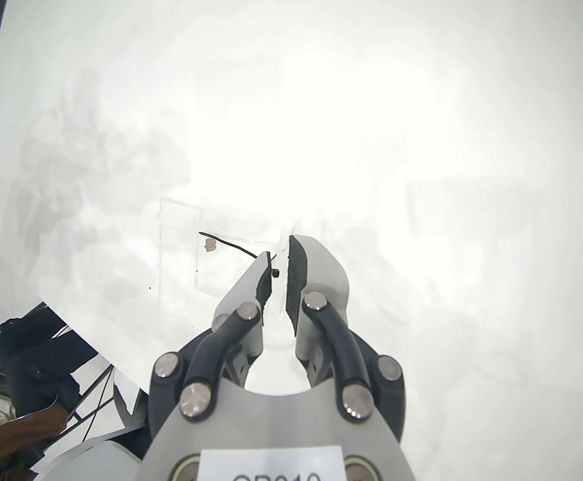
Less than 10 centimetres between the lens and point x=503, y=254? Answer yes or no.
no

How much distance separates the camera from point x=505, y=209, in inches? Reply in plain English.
Point x=505, y=209 is at a depth of 5.3 inches.

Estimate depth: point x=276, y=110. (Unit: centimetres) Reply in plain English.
From the viewpoint of this photo, point x=276, y=110 is 15.8 centimetres away.

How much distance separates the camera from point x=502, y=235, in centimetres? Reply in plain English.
In this image, the depth of point x=502, y=235 is roughly 13.7 centimetres.

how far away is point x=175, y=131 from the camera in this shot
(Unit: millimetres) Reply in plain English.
In camera coordinates, point x=175, y=131 has a depth of 182 millimetres.

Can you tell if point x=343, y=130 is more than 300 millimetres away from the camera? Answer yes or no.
no

